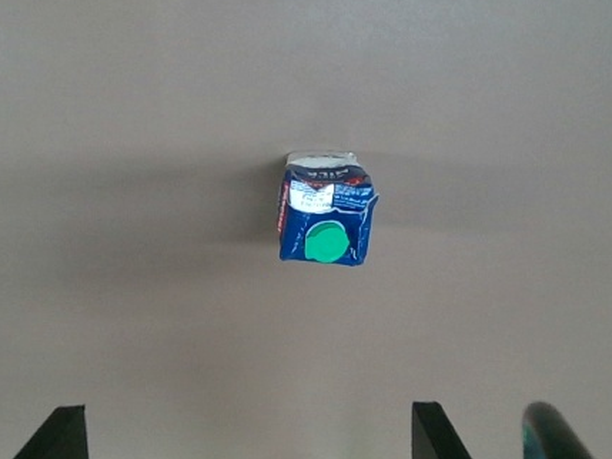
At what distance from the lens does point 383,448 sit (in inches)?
28.03

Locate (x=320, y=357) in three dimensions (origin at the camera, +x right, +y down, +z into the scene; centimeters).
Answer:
(1.7, 15.4, 67.5)

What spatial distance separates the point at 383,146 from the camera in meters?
0.606

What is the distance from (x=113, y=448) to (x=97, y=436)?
0.025m

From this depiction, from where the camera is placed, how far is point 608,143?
1.993 ft

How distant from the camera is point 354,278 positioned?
648 mm

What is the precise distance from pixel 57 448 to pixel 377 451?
645 millimetres

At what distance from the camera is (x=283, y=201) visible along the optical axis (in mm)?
479

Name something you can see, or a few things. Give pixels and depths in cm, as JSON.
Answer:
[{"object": "milk", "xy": [324, 213], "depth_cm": 41.7}]

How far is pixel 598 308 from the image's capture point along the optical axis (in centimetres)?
66.1

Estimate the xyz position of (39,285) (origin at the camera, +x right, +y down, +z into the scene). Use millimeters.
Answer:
(-317, 67, 645)

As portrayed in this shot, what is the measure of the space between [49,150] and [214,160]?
0.186m

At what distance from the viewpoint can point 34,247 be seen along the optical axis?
63.2 cm

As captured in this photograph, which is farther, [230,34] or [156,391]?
[156,391]

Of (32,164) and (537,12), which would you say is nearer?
(537,12)

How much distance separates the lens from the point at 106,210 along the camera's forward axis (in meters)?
0.621

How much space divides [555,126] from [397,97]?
6.89 inches

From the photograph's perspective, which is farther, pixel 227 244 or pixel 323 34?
pixel 227 244
